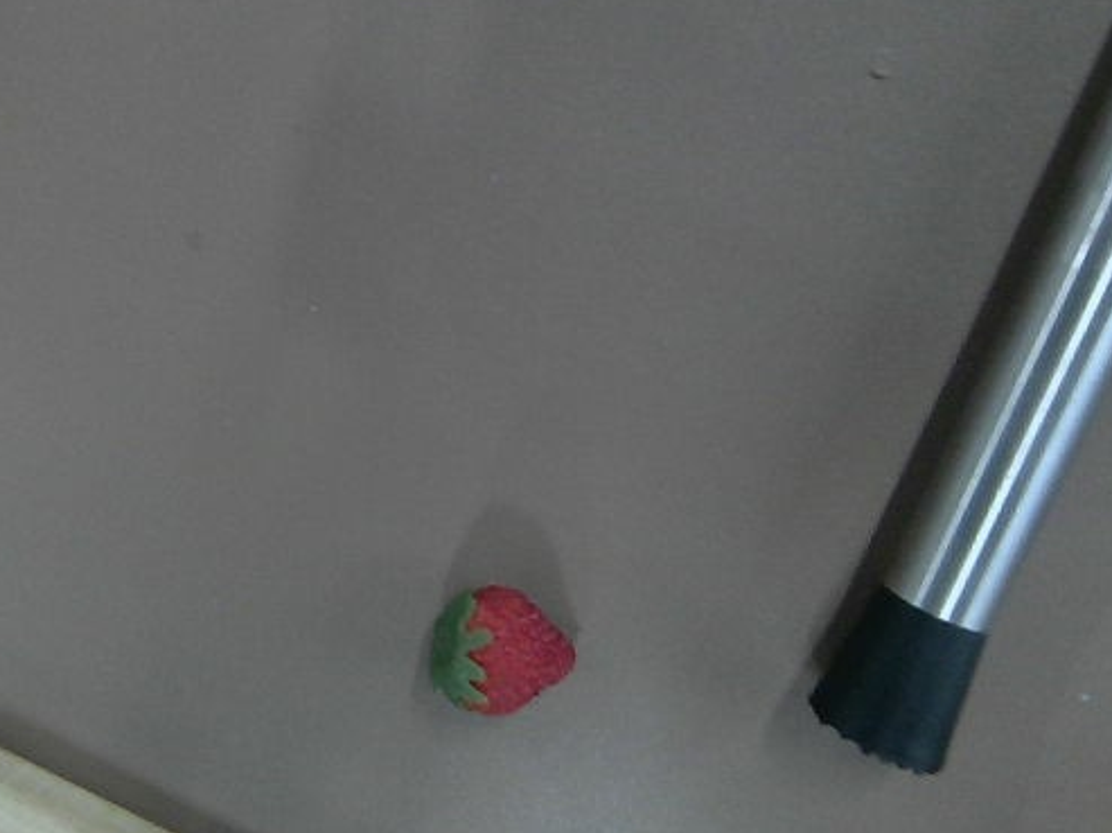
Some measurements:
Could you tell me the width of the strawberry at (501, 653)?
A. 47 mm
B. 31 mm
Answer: B.
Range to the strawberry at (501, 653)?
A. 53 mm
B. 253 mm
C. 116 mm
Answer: B.
